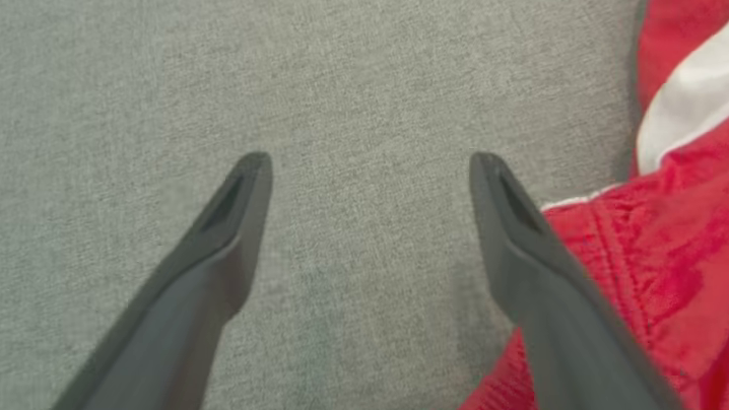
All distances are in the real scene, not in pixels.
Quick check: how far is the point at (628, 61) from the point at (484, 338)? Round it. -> Roughly 12 centimeters in a straight line.
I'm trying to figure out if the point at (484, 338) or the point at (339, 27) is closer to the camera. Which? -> The point at (484, 338) is the nearer one.
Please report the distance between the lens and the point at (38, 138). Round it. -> 20 centimeters from the camera.
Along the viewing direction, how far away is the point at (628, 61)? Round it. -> About 18 centimeters.
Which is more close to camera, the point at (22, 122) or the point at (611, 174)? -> The point at (611, 174) is the nearer one.
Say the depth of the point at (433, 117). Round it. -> Roughly 18 centimeters from the viewpoint.
